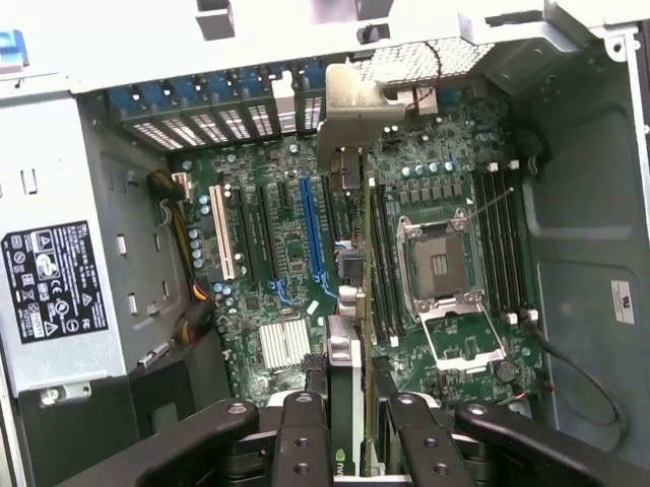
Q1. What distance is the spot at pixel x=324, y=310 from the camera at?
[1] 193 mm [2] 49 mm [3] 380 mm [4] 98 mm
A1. [3] 380 mm

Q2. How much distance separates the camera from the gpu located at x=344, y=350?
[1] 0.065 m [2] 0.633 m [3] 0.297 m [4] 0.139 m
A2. [4] 0.139 m

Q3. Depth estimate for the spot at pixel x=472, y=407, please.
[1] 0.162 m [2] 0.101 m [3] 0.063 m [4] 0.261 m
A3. [2] 0.101 m

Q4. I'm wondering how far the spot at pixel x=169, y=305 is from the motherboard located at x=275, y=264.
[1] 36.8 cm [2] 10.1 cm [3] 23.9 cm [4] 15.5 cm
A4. [2] 10.1 cm

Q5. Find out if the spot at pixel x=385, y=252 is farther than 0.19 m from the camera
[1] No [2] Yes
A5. [2] Yes

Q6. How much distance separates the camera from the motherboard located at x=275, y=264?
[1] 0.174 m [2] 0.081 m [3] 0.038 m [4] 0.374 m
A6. [4] 0.374 m

